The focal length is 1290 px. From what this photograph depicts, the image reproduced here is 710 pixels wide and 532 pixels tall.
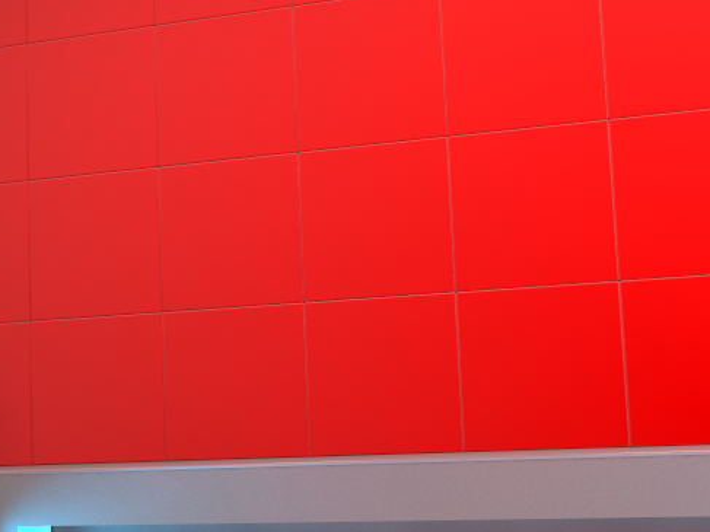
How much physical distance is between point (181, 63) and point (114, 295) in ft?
2.72

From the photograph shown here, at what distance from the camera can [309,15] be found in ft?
14.2

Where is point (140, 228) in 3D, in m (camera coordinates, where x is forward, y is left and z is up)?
(4.39, 0.73, 0.13)

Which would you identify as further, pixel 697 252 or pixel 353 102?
pixel 353 102

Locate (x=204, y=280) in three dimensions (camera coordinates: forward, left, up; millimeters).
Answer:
(4310, 504, -49)

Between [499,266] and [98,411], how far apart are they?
4.73ft

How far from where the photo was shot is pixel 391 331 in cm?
413

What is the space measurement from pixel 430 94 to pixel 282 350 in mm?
959

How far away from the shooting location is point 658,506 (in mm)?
3097

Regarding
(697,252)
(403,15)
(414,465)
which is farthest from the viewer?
(403,15)

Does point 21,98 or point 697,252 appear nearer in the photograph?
point 697,252

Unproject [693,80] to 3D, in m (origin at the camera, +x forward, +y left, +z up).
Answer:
(3.98, -1.02, 0.56)

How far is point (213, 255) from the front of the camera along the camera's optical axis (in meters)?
4.31

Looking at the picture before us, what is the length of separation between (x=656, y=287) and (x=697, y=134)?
48cm

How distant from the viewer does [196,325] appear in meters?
4.30

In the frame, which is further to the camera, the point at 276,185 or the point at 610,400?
the point at 276,185

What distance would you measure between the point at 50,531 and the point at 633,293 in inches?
73.5

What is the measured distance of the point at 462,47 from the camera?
4.17 m

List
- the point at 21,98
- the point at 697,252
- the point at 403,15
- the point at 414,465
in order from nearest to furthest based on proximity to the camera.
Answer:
the point at 414,465
the point at 697,252
the point at 403,15
the point at 21,98

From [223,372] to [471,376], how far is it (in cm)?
82

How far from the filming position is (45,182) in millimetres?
4509

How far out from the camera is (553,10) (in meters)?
4.11

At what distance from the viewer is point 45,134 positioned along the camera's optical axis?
453 cm
